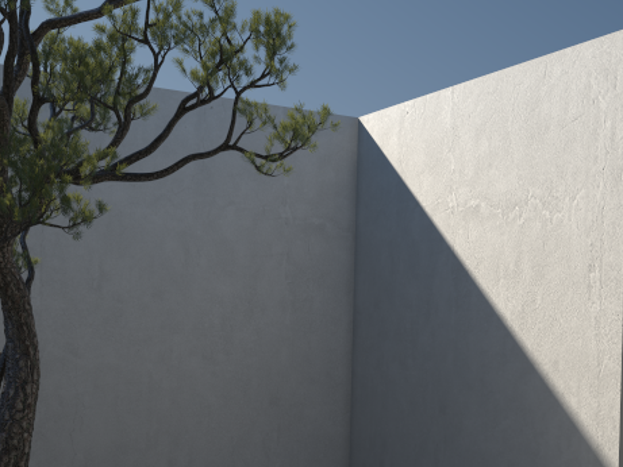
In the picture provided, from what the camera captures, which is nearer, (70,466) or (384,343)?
(70,466)

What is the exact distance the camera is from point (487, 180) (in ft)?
24.7

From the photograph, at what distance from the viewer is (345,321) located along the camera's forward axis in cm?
888

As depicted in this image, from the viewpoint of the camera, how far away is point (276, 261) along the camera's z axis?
28.4ft

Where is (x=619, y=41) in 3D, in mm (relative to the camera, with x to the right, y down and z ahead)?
(1665, -1037, 6520)

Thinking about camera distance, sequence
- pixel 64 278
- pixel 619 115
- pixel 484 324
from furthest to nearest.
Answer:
pixel 64 278
pixel 484 324
pixel 619 115

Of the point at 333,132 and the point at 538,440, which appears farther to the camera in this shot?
the point at 333,132

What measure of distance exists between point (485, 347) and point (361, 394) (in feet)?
5.24

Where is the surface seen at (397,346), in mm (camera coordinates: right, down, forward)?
(602, 784, 8300)

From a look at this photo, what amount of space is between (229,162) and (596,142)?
2.90 meters

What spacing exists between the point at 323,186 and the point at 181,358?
1669 millimetres

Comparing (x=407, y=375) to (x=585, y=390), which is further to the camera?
(x=407, y=375)

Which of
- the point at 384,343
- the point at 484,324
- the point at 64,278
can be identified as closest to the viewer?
the point at 484,324

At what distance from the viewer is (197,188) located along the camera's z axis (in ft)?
27.7

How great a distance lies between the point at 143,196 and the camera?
325 inches

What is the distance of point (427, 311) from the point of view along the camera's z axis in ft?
26.2

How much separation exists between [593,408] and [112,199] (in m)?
3.55

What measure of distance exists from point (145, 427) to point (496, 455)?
2.44 metres

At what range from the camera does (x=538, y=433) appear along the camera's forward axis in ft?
22.4

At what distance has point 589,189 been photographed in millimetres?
6623

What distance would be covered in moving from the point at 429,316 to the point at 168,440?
198cm

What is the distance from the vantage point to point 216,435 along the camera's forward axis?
8.34 meters

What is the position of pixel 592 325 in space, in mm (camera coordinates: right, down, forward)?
(1547, 503, 6490)
